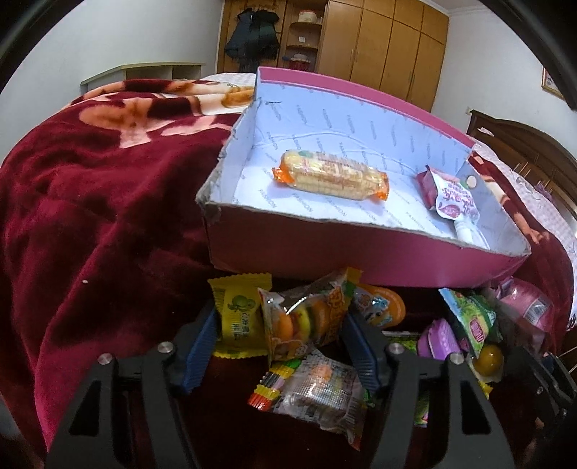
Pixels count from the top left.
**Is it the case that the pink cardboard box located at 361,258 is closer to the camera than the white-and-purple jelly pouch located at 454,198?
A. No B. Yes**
B.

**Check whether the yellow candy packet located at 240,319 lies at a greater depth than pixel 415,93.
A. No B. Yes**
A.

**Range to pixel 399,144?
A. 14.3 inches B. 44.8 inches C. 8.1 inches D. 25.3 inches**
C.

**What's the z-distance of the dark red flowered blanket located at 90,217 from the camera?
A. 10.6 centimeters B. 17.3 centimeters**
A.

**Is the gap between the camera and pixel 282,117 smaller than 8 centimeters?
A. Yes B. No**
B.

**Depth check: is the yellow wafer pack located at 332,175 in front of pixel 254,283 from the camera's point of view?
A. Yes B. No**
B.

